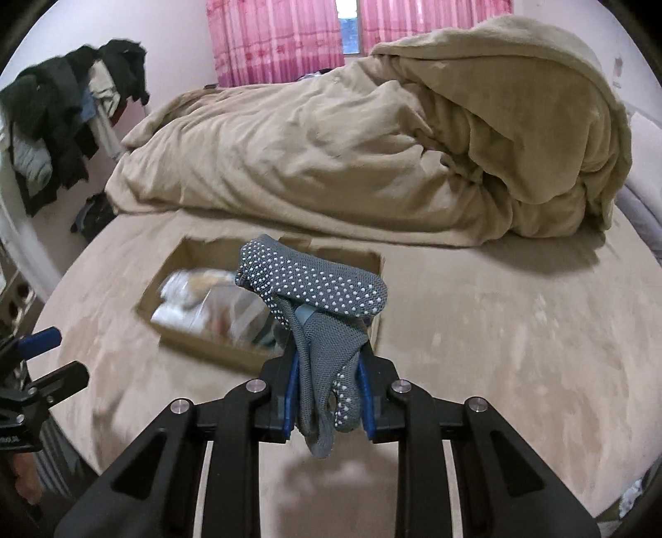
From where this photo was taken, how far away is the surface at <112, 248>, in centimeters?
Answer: ~42.3 cm
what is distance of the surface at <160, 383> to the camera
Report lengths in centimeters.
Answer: ~22.2 cm
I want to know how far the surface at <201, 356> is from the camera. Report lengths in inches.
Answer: ~9.7 in
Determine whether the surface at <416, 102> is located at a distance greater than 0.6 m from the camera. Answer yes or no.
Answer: no
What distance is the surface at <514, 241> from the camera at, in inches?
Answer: ~14.0 in
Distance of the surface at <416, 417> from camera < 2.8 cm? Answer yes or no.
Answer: no
